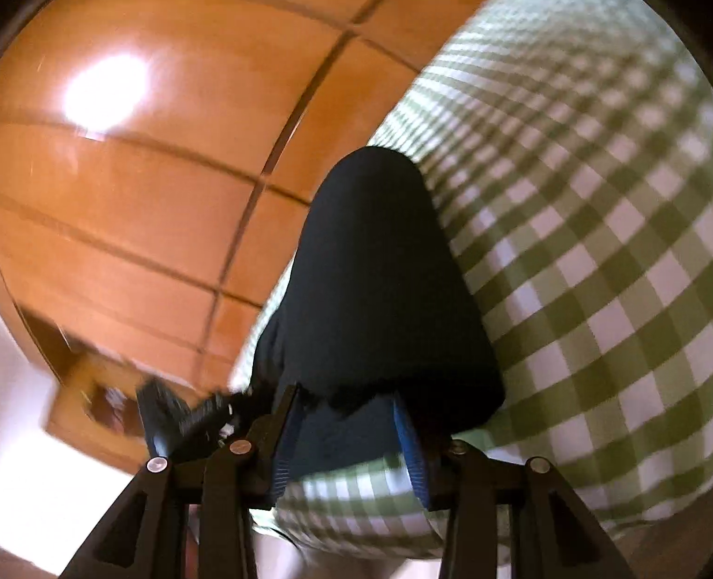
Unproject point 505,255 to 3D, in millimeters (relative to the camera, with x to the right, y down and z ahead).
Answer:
(74, -18, 130)

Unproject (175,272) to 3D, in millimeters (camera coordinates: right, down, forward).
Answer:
(-520, -57, 716)

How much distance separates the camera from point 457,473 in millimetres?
64

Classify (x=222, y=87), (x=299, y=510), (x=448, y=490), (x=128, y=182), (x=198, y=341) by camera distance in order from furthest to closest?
(x=198, y=341)
(x=128, y=182)
(x=222, y=87)
(x=299, y=510)
(x=448, y=490)

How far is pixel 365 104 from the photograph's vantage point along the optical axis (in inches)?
18.46

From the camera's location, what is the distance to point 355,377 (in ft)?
0.36

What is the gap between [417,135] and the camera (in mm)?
293

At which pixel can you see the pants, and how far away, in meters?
[372,279], 0.131 meters

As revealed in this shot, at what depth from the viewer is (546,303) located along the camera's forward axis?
0.10 meters

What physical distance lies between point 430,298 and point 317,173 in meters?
0.53

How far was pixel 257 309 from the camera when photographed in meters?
0.83

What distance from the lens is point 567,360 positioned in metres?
0.08

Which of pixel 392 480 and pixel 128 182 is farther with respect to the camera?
pixel 128 182

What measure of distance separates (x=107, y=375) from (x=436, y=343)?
8.269 feet

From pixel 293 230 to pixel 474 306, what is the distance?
1.961ft

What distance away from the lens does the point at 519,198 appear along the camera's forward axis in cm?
13.2

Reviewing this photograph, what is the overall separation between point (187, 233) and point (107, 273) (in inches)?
15.30

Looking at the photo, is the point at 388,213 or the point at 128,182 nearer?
the point at 388,213
